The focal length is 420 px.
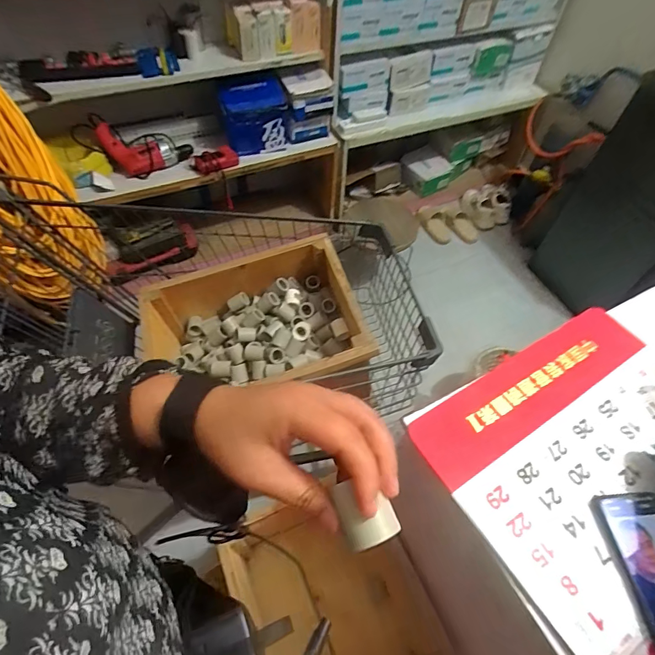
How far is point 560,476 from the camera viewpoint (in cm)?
53.5

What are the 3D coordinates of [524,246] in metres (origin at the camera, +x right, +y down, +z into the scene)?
(0.902, -0.370, 1.921)

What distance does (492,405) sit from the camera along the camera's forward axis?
0.589 metres

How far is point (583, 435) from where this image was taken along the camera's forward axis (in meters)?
0.570

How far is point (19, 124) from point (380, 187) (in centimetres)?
141.1

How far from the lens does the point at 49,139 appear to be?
4.364 ft

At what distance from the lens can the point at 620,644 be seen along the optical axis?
1.433 ft

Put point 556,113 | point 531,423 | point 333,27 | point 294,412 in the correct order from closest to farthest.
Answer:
1. point 294,412
2. point 531,423
3. point 333,27
4. point 556,113

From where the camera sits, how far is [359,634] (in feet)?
3.140

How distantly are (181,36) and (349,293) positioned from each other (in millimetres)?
1028

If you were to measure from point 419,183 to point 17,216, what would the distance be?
1.663 meters

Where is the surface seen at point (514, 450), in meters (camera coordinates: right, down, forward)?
(0.247, 0.162, 0.553)

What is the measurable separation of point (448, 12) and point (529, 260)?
102.8 centimetres

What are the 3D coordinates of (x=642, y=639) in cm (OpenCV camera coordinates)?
(33.1, 32.8, 44.0)

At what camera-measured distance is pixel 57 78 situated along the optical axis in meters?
1.177

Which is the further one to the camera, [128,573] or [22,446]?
[22,446]

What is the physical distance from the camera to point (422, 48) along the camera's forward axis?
1545 mm

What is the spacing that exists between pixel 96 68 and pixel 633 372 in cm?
149.1

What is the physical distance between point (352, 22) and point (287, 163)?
491 mm

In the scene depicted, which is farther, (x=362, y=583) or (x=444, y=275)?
(x=444, y=275)

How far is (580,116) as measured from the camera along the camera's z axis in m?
1.676

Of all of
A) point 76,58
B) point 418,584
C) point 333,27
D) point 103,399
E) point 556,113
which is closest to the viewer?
point 103,399

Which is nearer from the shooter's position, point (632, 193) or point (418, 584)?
point (418, 584)
